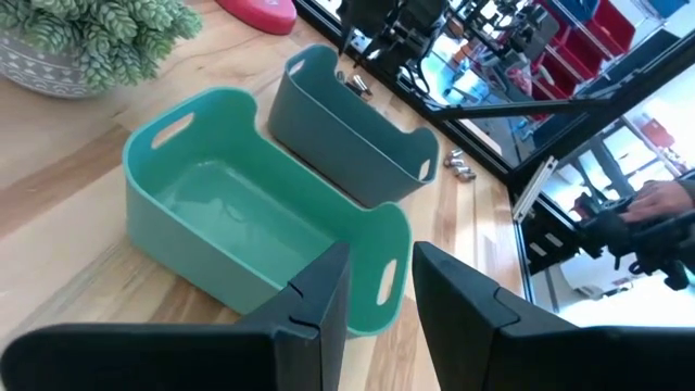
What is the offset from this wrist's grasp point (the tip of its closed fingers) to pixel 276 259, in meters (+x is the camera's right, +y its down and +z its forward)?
(-0.073, 0.031, 0.190)

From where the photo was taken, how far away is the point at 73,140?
0.262m

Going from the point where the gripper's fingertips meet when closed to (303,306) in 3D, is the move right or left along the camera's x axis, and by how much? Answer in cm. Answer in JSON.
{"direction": "left", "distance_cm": 1.9}

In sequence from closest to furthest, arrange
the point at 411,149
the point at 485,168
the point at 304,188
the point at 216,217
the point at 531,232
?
the point at 216,217 < the point at 304,188 < the point at 411,149 < the point at 485,168 < the point at 531,232

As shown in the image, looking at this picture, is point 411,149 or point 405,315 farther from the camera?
point 411,149

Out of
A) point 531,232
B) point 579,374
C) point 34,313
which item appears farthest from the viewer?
point 531,232

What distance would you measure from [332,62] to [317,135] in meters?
0.144

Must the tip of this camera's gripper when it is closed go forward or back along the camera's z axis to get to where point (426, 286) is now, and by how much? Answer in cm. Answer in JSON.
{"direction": "back", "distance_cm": 1.8}

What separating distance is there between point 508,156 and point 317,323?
34.35 inches

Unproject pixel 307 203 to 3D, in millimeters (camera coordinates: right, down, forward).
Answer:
(-40, 3, 334)

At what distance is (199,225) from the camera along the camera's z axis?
278 millimetres

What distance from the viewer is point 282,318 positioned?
6.2 centimetres

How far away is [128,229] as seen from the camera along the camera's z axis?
0.227 m

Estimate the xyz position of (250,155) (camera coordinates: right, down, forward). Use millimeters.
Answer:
(-91, -40, 319)

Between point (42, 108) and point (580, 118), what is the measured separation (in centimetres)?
83.5

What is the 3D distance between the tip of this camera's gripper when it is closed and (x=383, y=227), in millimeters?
215

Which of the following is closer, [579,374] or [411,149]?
[579,374]

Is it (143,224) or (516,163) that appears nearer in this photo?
(143,224)

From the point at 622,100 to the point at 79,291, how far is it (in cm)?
84.4

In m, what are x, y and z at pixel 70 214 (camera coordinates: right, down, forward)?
(-0.187, 0.009, 0.231)

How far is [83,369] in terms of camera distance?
0.118 ft

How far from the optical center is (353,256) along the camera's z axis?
0.343 meters

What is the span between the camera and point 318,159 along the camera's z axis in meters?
0.389

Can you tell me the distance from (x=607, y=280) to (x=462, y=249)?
12.819 ft

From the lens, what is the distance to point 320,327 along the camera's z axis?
0.200 ft

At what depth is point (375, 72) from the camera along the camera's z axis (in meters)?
0.711

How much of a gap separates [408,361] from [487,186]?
51.8 cm
